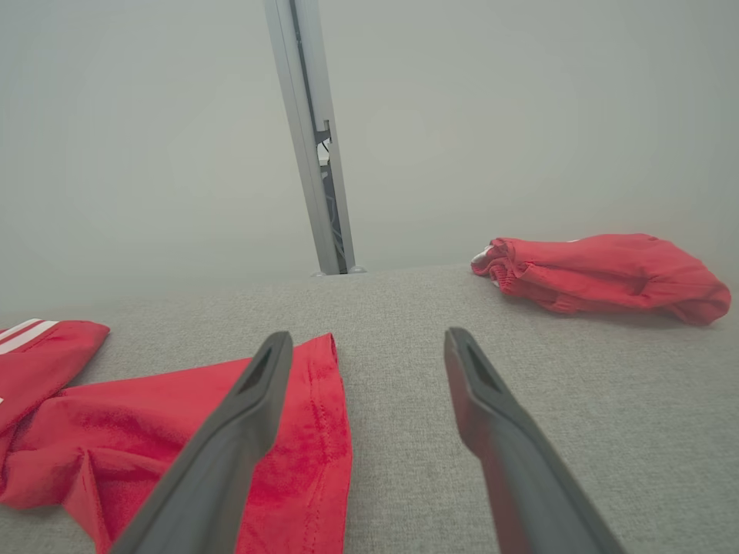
Which of the two, pixel (41, 194) or pixel (656, 372), is further from the camera?
pixel (41, 194)
Pixel (217, 214) to pixel (603, 412), how far? Use mm. Leave out the unit.
661
Which lies at a shorter distance from the camera: pixel (224, 280) or pixel (191, 320)?
pixel (191, 320)
